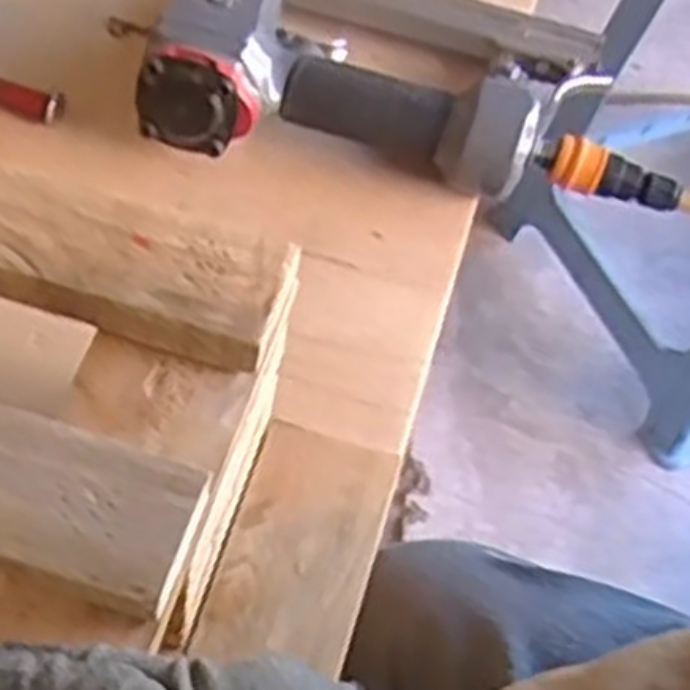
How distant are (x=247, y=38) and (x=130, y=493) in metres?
0.30

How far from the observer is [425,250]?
0.61 meters

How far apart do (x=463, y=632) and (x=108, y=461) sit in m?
0.30

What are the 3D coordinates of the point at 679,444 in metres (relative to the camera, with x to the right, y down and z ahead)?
(0.340, 0.105, 1.222)

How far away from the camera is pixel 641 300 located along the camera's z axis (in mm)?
1370

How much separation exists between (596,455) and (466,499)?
0.498ft

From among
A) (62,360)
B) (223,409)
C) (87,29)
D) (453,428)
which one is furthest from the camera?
(453,428)

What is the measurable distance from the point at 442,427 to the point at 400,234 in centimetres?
64.2

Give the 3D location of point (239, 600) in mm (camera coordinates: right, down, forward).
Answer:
(-43, 103, 462)

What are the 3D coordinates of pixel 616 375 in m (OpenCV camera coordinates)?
(0.288, 0.035, 1.279)

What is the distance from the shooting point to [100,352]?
0.42m

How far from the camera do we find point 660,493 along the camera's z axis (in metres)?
1.22

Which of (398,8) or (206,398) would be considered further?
(398,8)

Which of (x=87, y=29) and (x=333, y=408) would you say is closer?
(x=333, y=408)

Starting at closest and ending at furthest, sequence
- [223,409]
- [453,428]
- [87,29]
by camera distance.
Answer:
[223,409] < [87,29] < [453,428]

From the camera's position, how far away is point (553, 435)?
1.24 metres

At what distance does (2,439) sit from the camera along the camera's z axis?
0.37 m

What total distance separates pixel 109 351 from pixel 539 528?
835mm

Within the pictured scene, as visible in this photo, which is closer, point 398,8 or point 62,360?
point 62,360

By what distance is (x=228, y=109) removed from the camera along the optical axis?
1.928 ft

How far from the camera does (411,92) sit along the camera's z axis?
0.61 meters

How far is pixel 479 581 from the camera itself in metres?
0.63

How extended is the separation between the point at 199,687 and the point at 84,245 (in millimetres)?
178
